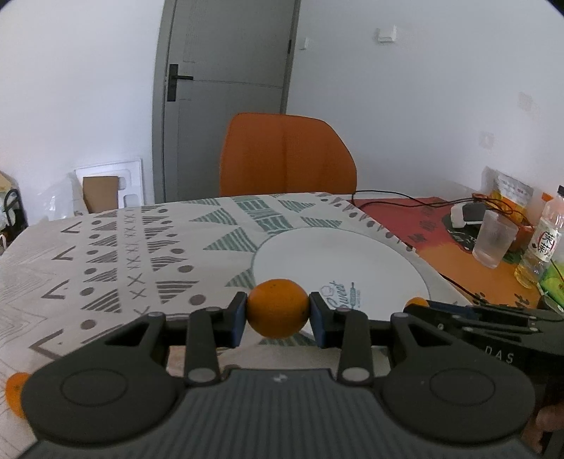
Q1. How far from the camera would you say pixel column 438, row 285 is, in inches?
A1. 13.0 inches

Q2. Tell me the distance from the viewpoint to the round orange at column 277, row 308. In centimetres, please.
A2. 12.9 centimetres

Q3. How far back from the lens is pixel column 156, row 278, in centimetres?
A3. 28.0 centimetres

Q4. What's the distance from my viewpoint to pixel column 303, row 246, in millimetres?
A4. 346 millimetres

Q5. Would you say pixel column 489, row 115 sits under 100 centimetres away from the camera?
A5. yes

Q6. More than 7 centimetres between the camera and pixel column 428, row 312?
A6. yes

